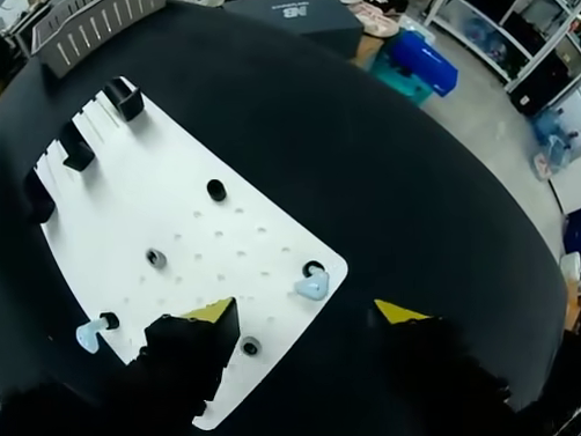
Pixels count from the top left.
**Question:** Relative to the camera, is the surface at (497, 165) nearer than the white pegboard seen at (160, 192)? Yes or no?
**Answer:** No.

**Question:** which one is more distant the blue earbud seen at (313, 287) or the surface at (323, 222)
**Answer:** The surface at (323, 222).

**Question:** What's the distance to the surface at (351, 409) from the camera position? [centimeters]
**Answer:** 13.0 cm.

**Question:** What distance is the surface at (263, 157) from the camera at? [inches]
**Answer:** 7.0 in.

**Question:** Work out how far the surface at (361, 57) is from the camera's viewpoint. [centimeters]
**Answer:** 61.0 cm.

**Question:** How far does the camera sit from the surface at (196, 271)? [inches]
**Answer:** 5.7 in.

